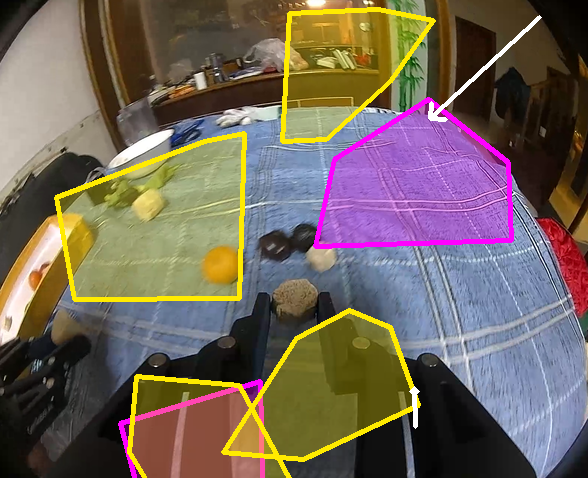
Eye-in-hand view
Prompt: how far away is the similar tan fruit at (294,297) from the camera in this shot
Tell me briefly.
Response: I'd say 0.12 m.

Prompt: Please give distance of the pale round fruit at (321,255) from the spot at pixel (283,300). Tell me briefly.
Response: About 0.07 m.

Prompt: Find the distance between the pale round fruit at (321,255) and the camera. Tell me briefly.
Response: Depth: 0.17 m.

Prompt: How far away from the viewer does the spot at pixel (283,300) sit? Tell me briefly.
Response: 0.11 m from the camera.

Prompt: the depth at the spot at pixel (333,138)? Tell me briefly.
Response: Estimated at 0.36 m.

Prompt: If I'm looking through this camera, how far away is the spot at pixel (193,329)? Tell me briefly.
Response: About 0.15 m.

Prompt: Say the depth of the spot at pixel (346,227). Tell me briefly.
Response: It's 0.21 m away.

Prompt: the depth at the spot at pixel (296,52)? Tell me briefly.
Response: Looks like 0.65 m.

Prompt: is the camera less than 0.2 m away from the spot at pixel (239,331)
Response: yes

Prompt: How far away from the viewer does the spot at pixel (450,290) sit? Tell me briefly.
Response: The depth is 0.15 m.

